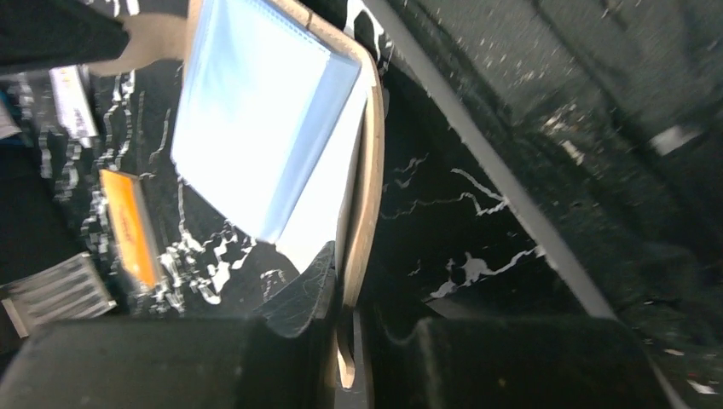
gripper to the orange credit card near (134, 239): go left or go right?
Left.
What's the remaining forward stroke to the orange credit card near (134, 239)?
8.4cm.
